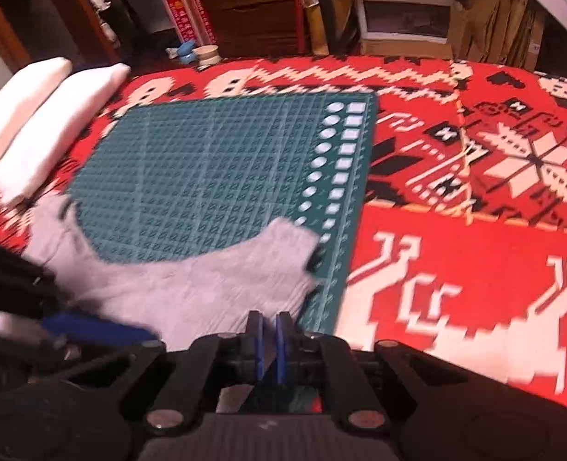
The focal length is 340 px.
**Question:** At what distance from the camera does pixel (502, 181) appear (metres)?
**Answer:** 0.209 metres

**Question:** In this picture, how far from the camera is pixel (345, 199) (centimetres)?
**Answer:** 22.8 centimetres

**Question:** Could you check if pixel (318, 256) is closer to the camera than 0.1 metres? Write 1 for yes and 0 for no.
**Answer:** 0

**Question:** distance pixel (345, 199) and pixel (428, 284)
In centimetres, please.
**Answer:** 8.1 centimetres

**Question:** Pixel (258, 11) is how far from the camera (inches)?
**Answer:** 50.2 inches

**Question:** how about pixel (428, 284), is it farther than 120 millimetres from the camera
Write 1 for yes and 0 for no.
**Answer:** 1

